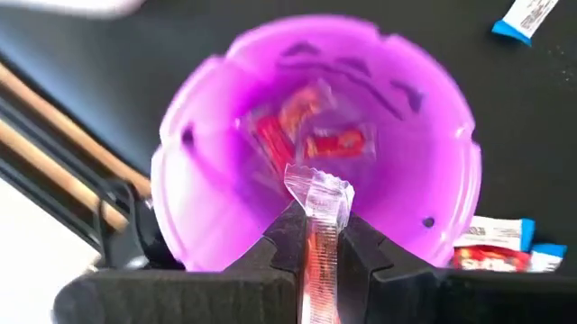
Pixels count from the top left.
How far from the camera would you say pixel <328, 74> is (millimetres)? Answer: Pixel <328, 74> sits 237 mm from the camera.
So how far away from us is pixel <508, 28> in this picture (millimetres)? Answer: Pixel <508, 28> appears at a camera distance of 251 mm.
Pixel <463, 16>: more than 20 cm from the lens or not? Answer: yes
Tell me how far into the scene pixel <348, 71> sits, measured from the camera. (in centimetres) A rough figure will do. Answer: Pixel <348, 71> lies at roughly 22 cm from the camera.
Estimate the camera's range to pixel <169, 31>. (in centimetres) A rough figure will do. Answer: In camera coordinates, pixel <169, 31> has a depth of 27 cm.
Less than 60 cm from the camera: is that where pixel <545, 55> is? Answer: yes
